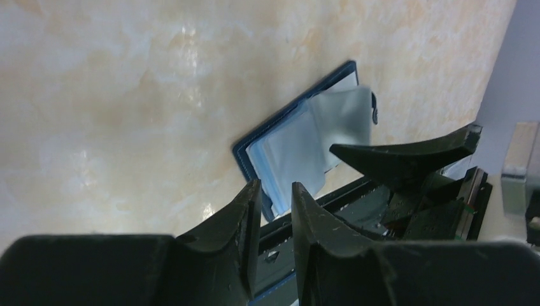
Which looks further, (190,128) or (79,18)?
(190,128)

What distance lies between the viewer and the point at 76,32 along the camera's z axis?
0.456ft

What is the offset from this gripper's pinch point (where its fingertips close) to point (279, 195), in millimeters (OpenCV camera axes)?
(5, 22, 122)

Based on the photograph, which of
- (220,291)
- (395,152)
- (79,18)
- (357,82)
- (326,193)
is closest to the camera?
(220,291)

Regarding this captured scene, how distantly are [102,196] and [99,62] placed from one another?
0.083 m

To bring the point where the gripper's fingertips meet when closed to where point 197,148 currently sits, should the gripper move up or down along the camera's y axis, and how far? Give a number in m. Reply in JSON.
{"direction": "up", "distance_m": 0.022}

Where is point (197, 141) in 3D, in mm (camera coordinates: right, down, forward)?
(-57, -8, 204)

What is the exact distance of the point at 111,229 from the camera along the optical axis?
185 millimetres

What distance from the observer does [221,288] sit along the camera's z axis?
2.37 inches

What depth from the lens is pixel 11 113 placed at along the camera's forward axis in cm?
13.4

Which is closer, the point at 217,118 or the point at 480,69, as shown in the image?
the point at 217,118

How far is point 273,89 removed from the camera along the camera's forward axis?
23.1cm

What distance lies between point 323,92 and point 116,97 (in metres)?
0.173

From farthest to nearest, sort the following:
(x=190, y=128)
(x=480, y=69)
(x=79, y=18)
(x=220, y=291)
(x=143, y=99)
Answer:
(x=480, y=69) → (x=190, y=128) → (x=143, y=99) → (x=79, y=18) → (x=220, y=291)

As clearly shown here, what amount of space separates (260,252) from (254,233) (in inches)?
7.59

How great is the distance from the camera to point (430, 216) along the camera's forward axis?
0.192m

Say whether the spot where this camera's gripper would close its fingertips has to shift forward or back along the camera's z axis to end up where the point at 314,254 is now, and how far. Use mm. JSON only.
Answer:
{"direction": "back", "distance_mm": 77}

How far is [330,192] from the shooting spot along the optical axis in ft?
1.148

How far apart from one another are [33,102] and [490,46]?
688 mm

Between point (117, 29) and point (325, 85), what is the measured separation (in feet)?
0.578

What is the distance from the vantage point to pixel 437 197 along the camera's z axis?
0.719 ft

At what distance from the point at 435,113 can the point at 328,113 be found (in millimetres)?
299

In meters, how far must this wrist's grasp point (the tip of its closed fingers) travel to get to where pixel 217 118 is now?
0.085

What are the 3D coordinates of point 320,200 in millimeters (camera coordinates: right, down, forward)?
(57, 59, 341)

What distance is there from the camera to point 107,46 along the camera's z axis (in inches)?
5.87

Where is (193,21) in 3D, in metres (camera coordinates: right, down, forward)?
(-0.051, -0.083, 0.173)

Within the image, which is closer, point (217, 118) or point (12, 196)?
point (12, 196)
